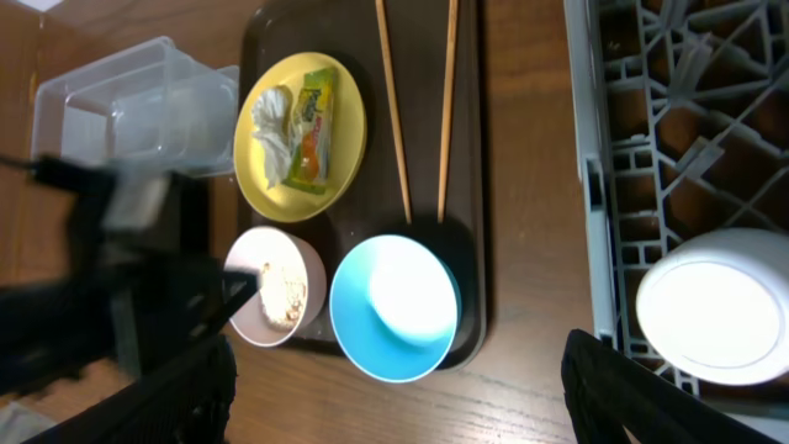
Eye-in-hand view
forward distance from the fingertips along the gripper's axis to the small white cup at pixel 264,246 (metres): 0.309
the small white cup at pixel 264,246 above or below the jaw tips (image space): above
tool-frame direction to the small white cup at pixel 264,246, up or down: down
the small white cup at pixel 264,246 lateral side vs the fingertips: left
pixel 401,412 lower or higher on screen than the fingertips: lower
